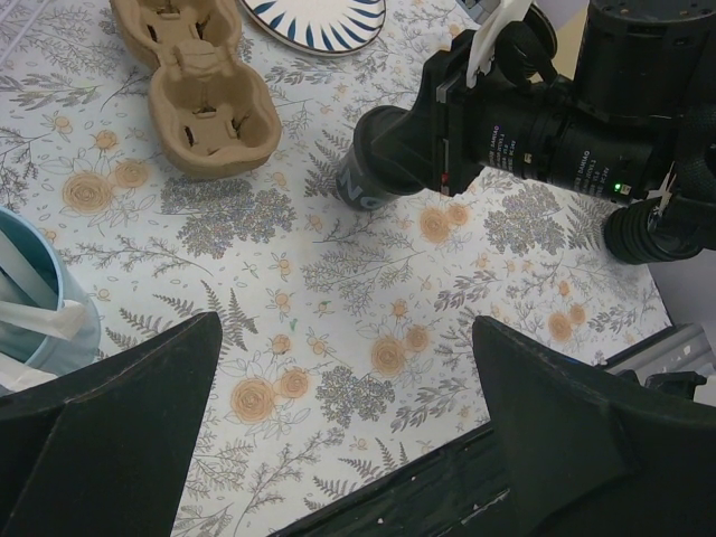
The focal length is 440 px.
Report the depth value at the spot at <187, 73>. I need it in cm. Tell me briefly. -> The spot at <187, 73> appears at a camera distance of 38.8 centimeters.
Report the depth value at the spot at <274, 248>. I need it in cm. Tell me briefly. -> The spot at <274, 248> appears at a camera distance of 44.6 centimeters.
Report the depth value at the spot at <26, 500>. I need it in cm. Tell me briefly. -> The spot at <26, 500> appears at a camera distance of 6.3 centimeters.
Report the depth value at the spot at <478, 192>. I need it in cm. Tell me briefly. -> The spot at <478, 192> appears at a camera distance of 57.7 centimeters.
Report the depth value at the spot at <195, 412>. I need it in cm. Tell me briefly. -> The spot at <195, 412> appears at a camera distance of 12.8 centimeters.
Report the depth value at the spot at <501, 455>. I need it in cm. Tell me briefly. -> The spot at <501, 455> appears at a camera distance of 49.2 centimeters.
